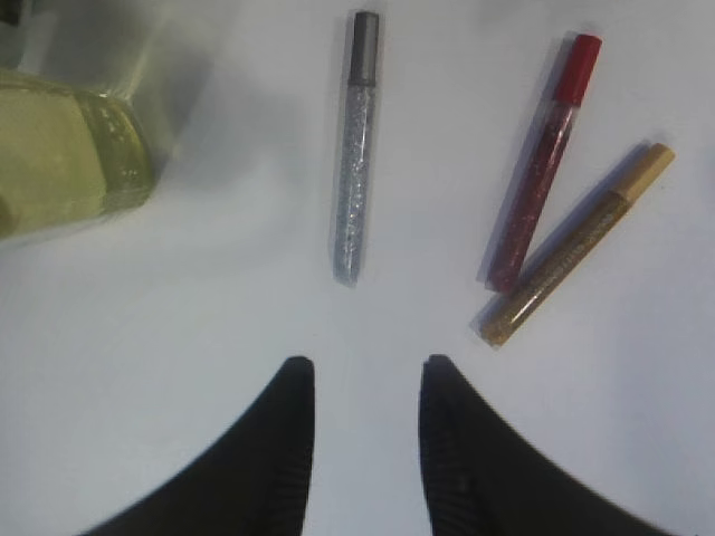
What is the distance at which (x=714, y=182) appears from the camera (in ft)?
0.93

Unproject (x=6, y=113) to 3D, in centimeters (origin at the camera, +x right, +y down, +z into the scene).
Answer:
(-11.0, -4.3, 17.4)

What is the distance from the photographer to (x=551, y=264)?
0.916 feet

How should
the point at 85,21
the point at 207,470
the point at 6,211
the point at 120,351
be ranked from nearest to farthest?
the point at 207,470
the point at 6,211
the point at 85,21
the point at 120,351

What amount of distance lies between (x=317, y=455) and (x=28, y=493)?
0.16 meters

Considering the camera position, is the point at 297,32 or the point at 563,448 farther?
the point at 563,448

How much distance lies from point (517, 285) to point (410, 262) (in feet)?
0.18

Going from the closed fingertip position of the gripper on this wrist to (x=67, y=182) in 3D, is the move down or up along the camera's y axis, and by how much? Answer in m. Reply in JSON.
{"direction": "up", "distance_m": 0.059}

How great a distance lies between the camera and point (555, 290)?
0.954 ft

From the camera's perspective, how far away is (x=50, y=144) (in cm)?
19.3

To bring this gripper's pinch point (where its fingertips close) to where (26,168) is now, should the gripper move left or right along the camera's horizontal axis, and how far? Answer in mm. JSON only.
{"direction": "left", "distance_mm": 108}

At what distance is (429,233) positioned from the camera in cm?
28.5

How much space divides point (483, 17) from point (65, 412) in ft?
0.98

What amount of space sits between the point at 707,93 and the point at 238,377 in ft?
0.92

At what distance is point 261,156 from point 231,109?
0.03 metres

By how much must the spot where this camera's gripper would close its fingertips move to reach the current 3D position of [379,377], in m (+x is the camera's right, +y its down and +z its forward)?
(0.009, 0.034, 0.177)

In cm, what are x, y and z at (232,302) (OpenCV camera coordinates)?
(-6.6, 2.8, 28.9)

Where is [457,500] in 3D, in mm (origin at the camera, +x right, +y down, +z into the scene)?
(15, 39, 85)

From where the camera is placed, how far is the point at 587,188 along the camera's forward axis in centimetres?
28.3

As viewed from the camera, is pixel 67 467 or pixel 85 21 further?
pixel 67 467

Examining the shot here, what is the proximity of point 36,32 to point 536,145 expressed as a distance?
248 millimetres

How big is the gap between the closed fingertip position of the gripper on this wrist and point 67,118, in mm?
166

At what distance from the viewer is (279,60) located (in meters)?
0.27

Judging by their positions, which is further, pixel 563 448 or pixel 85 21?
pixel 563 448

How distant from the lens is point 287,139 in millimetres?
276

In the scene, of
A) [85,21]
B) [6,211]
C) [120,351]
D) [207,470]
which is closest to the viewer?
[207,470]

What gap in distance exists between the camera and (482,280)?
289 mm
